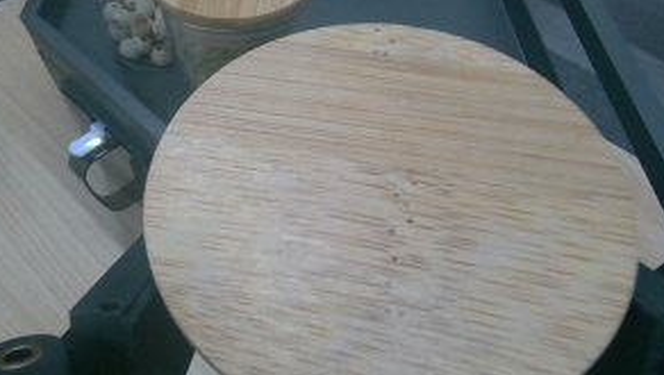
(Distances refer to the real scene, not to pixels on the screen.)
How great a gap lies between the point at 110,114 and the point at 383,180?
0.23 m

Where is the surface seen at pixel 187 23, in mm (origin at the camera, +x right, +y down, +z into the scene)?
(-52, -59, 181)

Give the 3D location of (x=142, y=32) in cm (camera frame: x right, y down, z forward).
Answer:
(-9.7, -7.9, 25.5)

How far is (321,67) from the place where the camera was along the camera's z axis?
0.234 ft

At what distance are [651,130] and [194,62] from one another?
0.597ft

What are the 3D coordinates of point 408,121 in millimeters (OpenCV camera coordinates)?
(10, -9, 66)

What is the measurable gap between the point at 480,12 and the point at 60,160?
320 mm

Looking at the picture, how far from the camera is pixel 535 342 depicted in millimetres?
51

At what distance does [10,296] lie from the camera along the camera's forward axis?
30.6 centimetres

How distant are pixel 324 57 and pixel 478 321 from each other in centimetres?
4.2

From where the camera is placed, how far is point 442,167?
0.06m

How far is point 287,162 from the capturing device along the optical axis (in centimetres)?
6.2

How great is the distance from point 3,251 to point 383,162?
1.150ft

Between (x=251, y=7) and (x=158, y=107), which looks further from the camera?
(x=158, y=107)

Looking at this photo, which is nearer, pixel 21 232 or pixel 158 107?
pixel 158 107

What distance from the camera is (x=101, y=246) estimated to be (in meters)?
0.33

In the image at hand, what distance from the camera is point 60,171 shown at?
367 millimetres

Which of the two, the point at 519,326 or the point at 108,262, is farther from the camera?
the point at 108,262

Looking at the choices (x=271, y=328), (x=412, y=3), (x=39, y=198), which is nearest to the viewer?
(x=271, y=328)

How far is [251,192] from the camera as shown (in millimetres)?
60

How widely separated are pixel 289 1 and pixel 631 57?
152mm

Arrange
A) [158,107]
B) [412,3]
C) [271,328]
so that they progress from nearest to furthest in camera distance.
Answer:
[271,328]
[158,107]
[412,3]

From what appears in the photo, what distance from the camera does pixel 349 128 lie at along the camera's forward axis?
0.215ft
